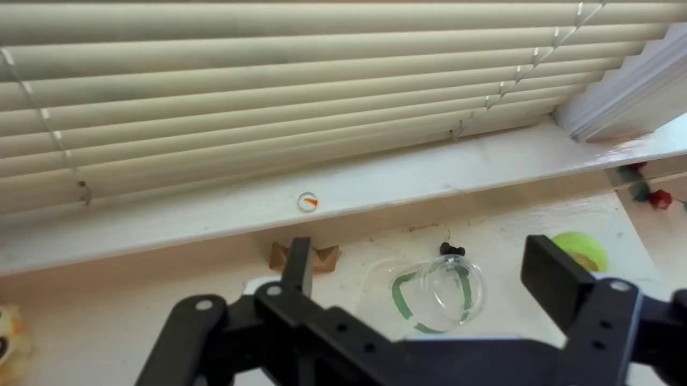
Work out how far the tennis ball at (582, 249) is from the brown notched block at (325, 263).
27 cm

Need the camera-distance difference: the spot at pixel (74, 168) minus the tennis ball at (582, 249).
-16 cm

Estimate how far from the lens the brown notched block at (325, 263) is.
38 cm

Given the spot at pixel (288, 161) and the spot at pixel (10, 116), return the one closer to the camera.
the spot at pixel (10, 116)

